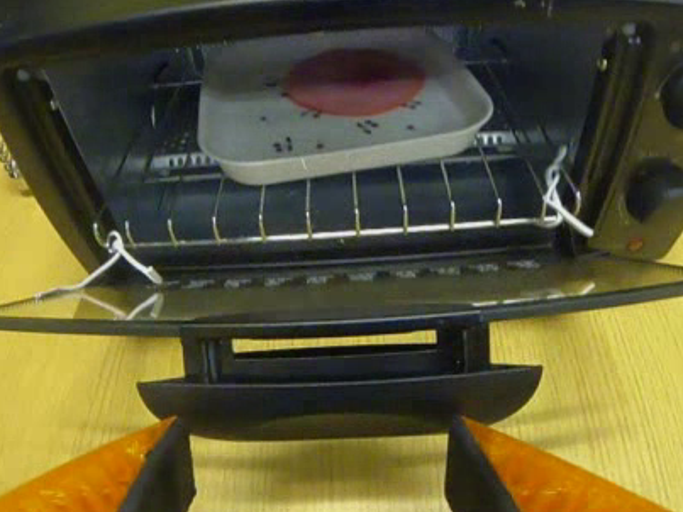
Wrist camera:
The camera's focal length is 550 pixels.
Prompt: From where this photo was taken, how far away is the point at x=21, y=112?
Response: About 17 centimeters

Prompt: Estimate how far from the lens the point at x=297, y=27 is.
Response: About 15 centimeters

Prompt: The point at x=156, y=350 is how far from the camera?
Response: About 26 centimeters

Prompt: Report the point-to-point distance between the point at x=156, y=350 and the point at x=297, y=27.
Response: About 19 centimeters

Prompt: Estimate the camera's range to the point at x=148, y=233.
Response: About 25 centimeters

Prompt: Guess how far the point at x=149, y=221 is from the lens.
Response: About 25 centimeters

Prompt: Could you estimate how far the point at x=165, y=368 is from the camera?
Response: About 25 centimeters

